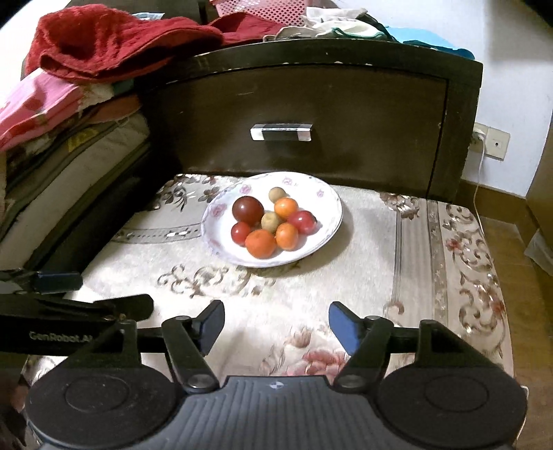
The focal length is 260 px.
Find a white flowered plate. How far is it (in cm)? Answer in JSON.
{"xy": [314, 196], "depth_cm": 35.2}
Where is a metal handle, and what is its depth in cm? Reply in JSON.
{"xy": [262, 132], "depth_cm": 34.3}
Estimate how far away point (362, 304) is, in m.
0.245
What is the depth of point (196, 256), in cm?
32.5
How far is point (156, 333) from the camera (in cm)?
8.2
